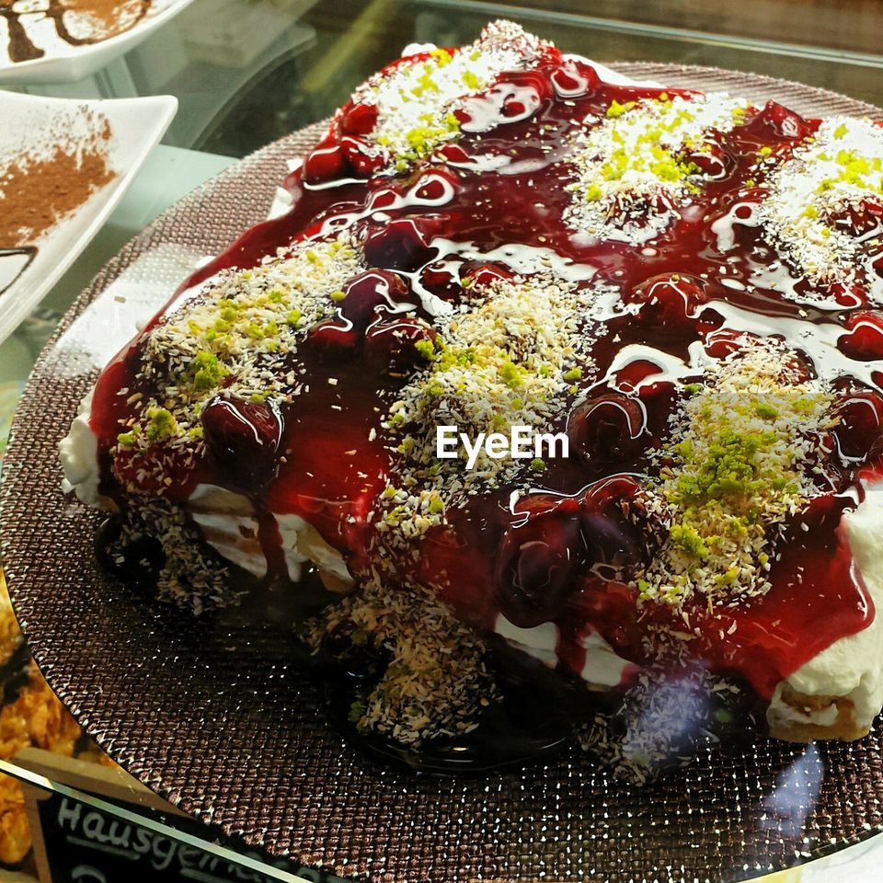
Query: What's the depth of the cake @ (590, 410) in this frame? A rough figure will do. Tell me briefly.
Result: Roughly 405 mm.
Query: What's the depth of the cherry topping on cake @ (540, 563) in this frame? A rough figure will do. Tell me briefly.
Result: Roughly 384 mm.
Query: Check the length of the cherry topping on cake @ (540, 563). A rough figure will do. Tell me briefly.
Result: 31 mm.
Query: What would you say the width of the cherry topping on cake @ (540, 563) is? A rough figure will do. Tell me briefly.
Result: Something like 19 mm.
Query: What's the as-the-crow-flies distance from the cake @ (590, 410) to the cherry topping on cake @ (540, 563)? A rough figure will do. Tell me briefly.
Result: Around 42 mm, point to point.
